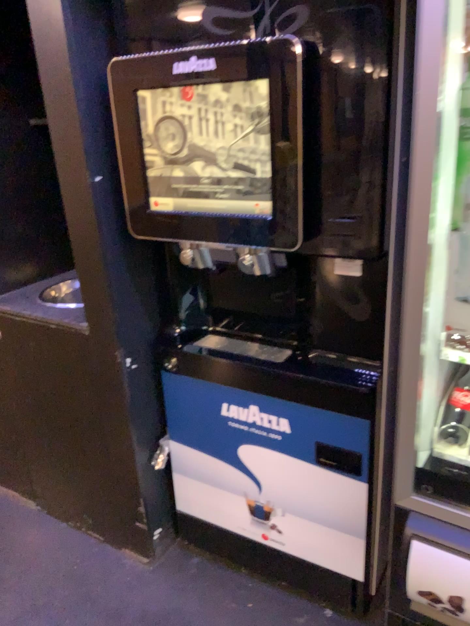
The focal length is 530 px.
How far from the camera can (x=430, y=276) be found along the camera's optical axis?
3.53 feet

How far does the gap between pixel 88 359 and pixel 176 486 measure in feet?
1.74

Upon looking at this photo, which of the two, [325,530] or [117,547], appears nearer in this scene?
[325,530]

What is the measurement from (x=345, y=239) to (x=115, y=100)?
0.63 meters

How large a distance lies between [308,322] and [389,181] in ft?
1.32

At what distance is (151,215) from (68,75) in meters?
0.37

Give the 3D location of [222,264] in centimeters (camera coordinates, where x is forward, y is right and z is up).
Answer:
(137, -3, 11)

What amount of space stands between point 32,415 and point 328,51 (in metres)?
1.50

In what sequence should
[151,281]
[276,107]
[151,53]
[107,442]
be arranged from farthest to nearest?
[107,442], [151,281], [151,53], [276,107]

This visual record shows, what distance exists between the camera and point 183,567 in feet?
5.56

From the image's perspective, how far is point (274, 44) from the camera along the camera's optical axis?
3.30 ft

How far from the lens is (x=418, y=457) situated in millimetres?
1348

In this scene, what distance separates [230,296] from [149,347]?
28 centimetres

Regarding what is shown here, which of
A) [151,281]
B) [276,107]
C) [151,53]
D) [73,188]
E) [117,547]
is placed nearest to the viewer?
[276,107]

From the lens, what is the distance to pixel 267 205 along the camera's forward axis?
1.17 m

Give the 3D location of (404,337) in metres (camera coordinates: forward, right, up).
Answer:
(1.22, 0.40, -0.07)

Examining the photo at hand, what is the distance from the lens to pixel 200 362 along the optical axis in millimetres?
1487

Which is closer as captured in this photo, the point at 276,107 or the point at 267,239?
the point at 276,107

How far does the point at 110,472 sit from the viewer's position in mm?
1694

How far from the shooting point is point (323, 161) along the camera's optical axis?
110 centimetres

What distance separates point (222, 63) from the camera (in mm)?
1076

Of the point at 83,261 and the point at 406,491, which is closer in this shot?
the point at 406,491

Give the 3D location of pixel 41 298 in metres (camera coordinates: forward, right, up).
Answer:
(1.88, -0.69, 0.03)
